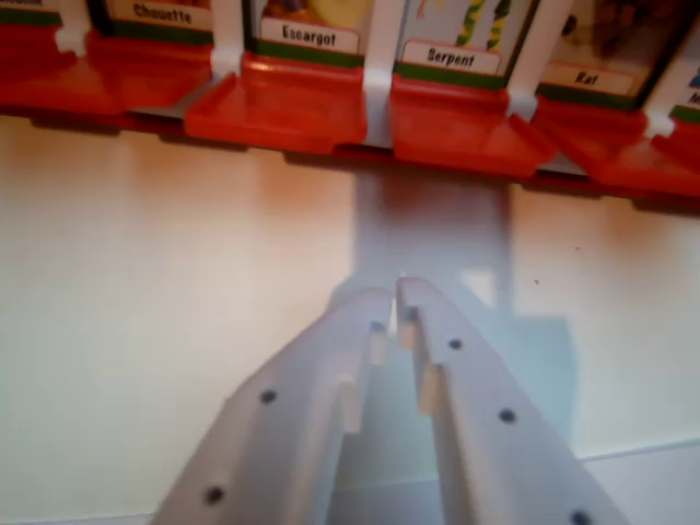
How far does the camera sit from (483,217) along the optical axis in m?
0.103

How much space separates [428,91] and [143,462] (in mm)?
109

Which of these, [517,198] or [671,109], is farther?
[517,198]

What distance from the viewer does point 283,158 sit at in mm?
100

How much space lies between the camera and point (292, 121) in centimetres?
6.0

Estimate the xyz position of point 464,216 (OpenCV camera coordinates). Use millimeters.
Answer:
(30, -10, 102)

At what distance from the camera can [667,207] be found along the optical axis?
10.6cm

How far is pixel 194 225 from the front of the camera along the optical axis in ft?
0.320

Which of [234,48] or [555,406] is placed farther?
[555,406]

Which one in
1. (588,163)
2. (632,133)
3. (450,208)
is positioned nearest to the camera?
(588,163)

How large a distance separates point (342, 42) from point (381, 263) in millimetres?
52

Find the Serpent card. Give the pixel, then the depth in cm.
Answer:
(451, 56), 8.1 cm

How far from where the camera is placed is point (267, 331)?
3.79 inches

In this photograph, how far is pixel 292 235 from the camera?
0.099 m

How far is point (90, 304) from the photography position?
9.4 cm

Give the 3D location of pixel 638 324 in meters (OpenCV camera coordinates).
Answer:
(0.077, 0.020, 0.103)

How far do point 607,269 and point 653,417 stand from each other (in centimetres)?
4.1

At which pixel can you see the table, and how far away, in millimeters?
(142,328), 94 millimeters
